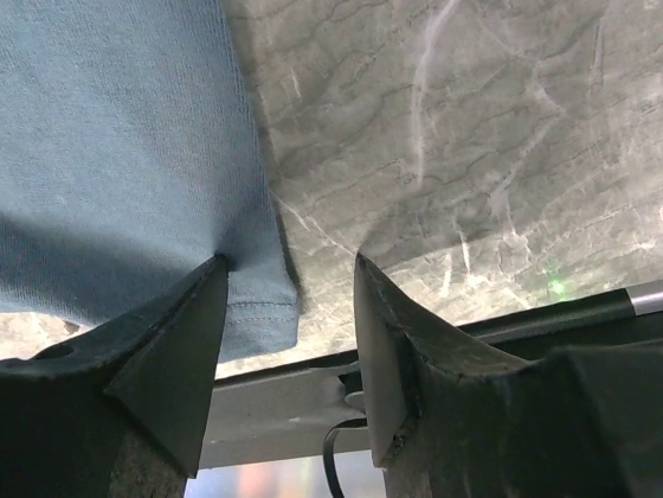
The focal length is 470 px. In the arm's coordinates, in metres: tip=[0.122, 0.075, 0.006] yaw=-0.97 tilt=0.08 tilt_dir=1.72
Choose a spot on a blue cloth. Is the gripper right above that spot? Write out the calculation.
Blue cloth: pixel (89, 157)
Going straight down, the gripper lands at: (289, 268)
Error right in the image ≈ -0.048 m
Error up in the image ≈ 0.047 m
Image right, in the arm's axes = (cos(yaw), sin(yaw)) = (cos(-0.97), sin(-0.97)) = (0.565, -0.825)
Image up, in the arm's axes = (-sin(yaw), cos(yaw)) = (0.825, 0.565)
Move = error right × image right + error up × image up = -0.048 × (0.565, -0.825) + 0.047 × (0.825, 0.565) = (0.012, 0.066) m
Goal = tip + move = (0.122, 0.075) + (0.012, 0.066) = (0.134, 0.141) m
Length of the move = √(0.012² + 0.066²) = 0.067 m
Lined up (within 0.02 m)? 0.067 ≥ 0.02, so no
